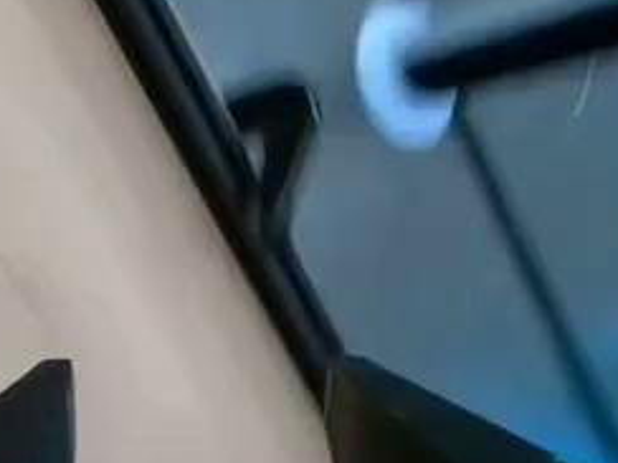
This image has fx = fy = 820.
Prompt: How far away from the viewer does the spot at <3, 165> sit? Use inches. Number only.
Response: 12.5

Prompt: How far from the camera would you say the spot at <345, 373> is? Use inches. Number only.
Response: 4.1

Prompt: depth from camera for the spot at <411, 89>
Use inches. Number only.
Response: 71.8

